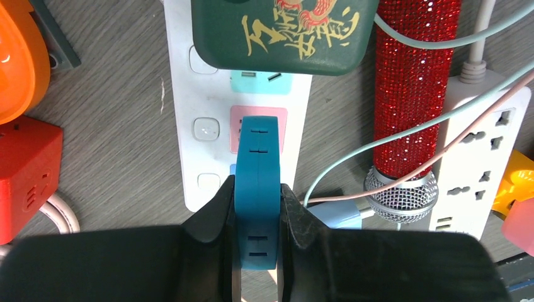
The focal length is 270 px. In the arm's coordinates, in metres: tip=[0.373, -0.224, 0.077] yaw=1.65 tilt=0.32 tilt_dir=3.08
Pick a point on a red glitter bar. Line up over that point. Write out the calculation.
Red glitter bar: pixel (412, 68)
Spot straight below the gripper: (261, 185)
Gap right in the image ≈ 0.084 m
Gap up in the image ≈ 0.056 m
Image right, in the arm's axes = (cos(yaw), sin(yaw)) = (cos(1.65), sin(1.65)) = (-0.079, 0.997)
Image up, in the arm's axes = (-sin(yaw), cos(yaw)) = (-0.997, -0.079)
Move = gap right × image right + gap up × image up = 0.084 × (-0.079, 0.997) + 0.056 × (-0.997, -0.079) = (-0.062, 0.079) m
New position = tip + move = (0.373, -0.224) + (-0.062, 0.079) = (0.311, -0.145) m
Length of the move = √((-0.062)² + 0.079²) = 0.100 m
Already lined up (within 0.02 m)? 0.100 ≥ 0.02, so no
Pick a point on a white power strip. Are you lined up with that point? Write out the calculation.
White power strip: pixel (206, 97)
Spot straight below the gripper: (261, 185)
Gap right in the image ≈ -0.029 m
Gap up in the image ≈ 0.039 m
Image right, in the arm's axes = (cos(yaw), sin(yaw)) = (cos(1.65), sin(1.65)) = (-0.079, 0.997)
Image up, in the arm's axes = (-sin(yaw), cos(yaw)) = (-0.997, -0.079)
Move = gap right × image right + gap up × image up = -0.029 × (-0.079, 0.997) + 0.039 × (-0.997, -0.079) = (-0.037, -0.032) m
New position = tip + move = (0.373, -0.224) + (-0.037, -0.032) = (0.336, -0.256) m
Length of the move = √((-0.037)² + (-0.032)²) = 0.049 m
Lined up (within 0.02 m)? 0.049 ≥ 0.02, so no
